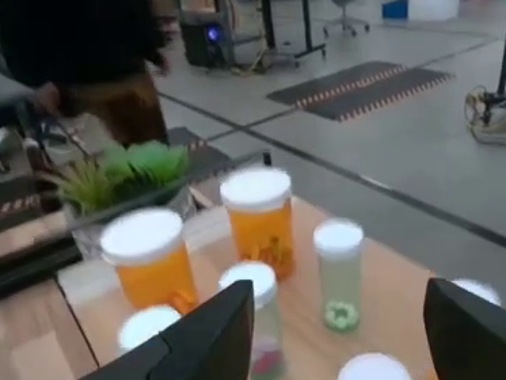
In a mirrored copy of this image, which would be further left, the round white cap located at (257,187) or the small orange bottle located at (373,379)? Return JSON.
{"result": "the small orange bottle"}
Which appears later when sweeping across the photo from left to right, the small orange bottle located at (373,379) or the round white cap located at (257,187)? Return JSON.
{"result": "the small orange bottle"}
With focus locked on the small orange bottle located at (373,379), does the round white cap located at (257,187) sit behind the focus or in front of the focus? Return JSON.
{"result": "behind the focus"}
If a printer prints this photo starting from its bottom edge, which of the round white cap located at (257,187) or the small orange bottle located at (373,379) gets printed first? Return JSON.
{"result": "the small orange bottle"}
